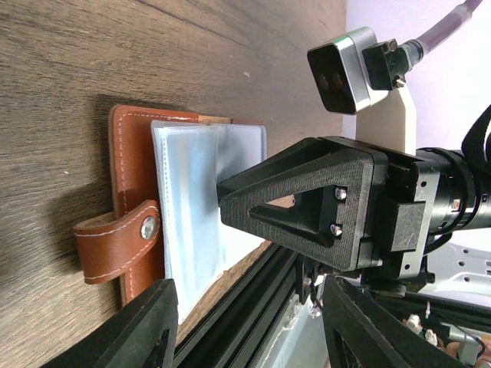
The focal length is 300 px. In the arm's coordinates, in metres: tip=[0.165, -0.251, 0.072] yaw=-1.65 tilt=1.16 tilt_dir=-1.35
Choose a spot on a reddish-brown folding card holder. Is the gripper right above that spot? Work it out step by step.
Reddish-brown folding card holder: pixel (120, 243)
Going straight down, the gripper lands at: (131, 269)
Error right in the picture ≈ -0.005 m
Error up in the picture ≈ 0.013 m
Picture right, in the arm's axes = (cos(yaw), sin(yaw)) = (cos(-1.65), sin(-1.65)) = (-0.079, -0.997)
Picture up, in the arm's axes = (-sin(yaw), cos(yaw)) = (0.997, -0.079)
Move = error right × picture right + error up × picture up = -0.005 × (-0.079, -0.997) + 0.013 × (0.997, -0.079) = (0.013, 0.004) m
New position = tip + move = (0.165, -0.251) + (0.013, 0.004) = (0.178, -0.247) m
Length of the move = √(0.013² + 0.004²) = 0.014 m
Lined up (within 0.02 m)? 0.014 < 0.02, so yes
